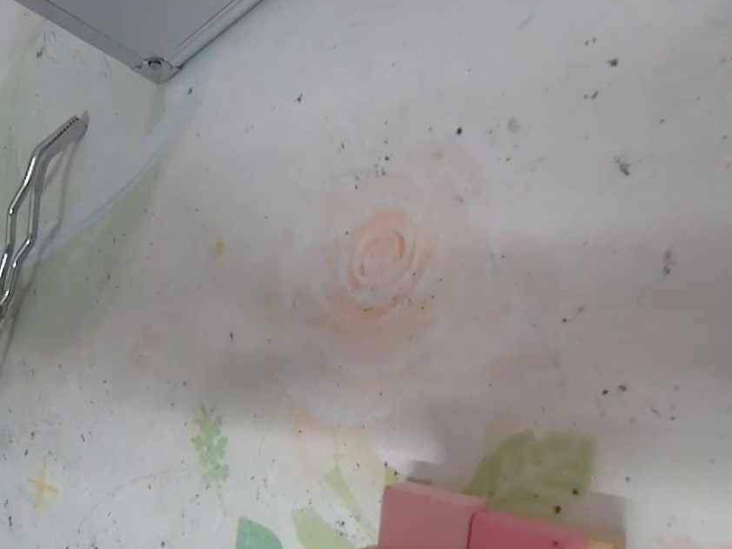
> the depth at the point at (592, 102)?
Approx. 189 millimetres
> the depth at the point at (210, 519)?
Approx. 246 millimetres
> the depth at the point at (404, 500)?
Approx. 164 millimetres
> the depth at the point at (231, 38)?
Approx. 293 millimetres
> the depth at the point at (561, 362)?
Approx. 176 millimetres
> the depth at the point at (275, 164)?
Approx. 263 millimetres
